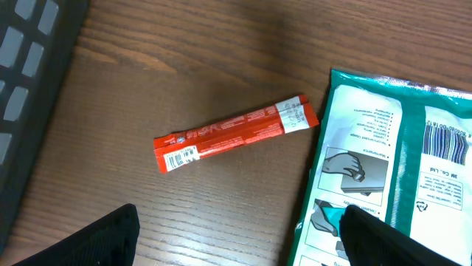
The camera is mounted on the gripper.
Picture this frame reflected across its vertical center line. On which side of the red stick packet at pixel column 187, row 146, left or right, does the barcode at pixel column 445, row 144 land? left
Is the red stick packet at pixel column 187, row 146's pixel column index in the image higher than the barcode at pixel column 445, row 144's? no
